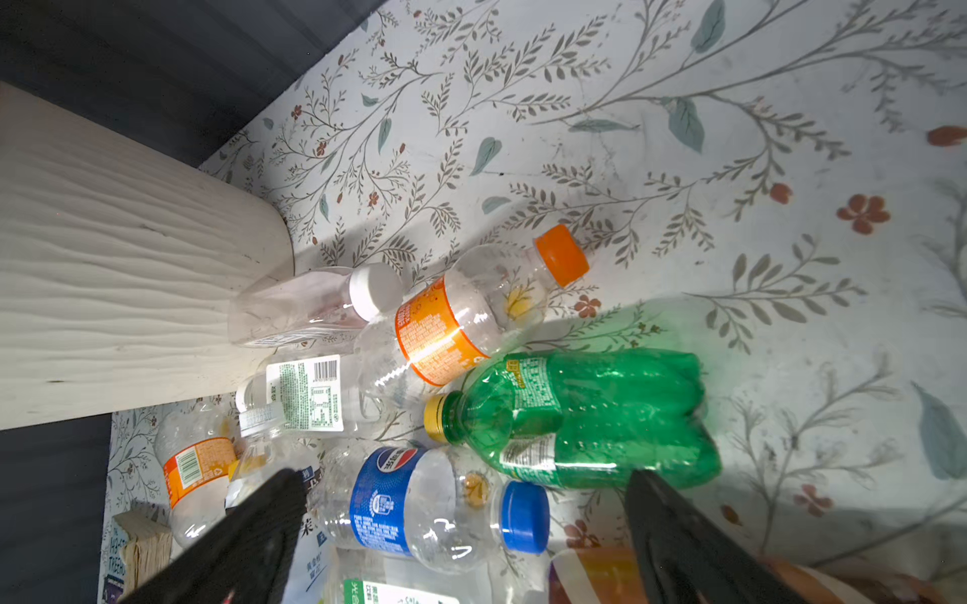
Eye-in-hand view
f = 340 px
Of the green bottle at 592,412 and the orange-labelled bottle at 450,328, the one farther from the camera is the orange-labelled bottle.
